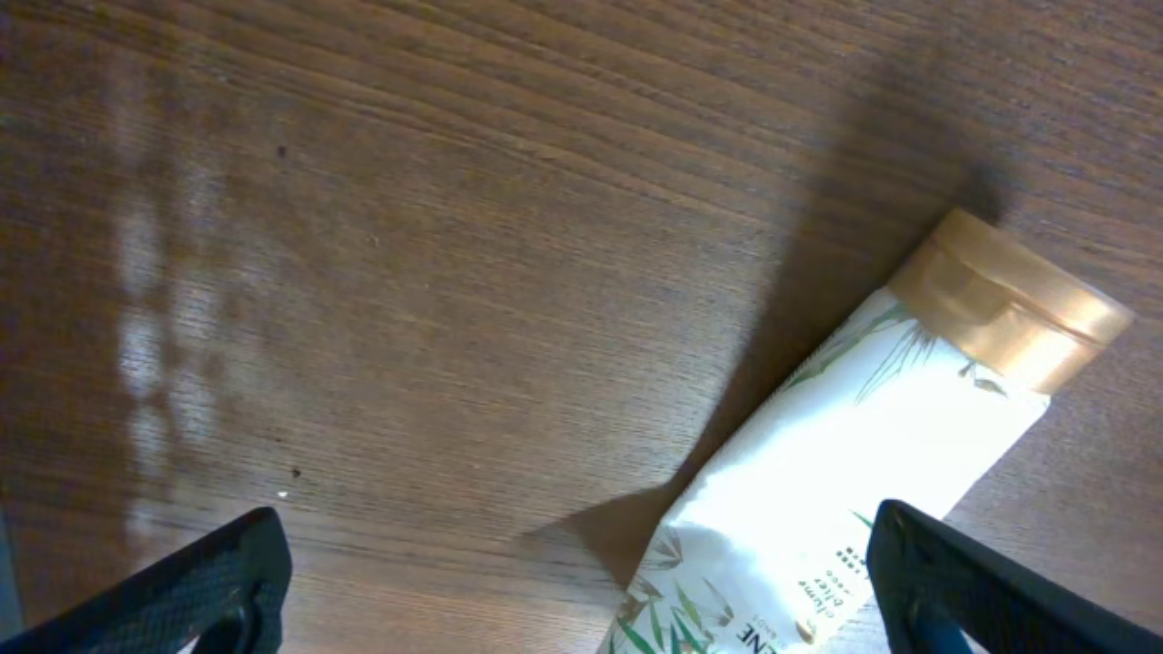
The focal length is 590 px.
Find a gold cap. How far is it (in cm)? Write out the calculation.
Location: (1023, 317)
Opposite edges: (974, 359), (1037, 257)
Apparent size = √((1037 - 974)² + (359 - 257)²) = 120 px
Physical size ≈ 2.6 cm
Distance = focal length × physical size / apparent size = 590 × 2.6 / 120 = 12.8 cm
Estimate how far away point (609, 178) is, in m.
0.164
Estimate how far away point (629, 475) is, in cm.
21.1
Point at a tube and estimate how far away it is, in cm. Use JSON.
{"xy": [891, 420], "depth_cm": 15.5}
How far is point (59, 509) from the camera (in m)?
0.210
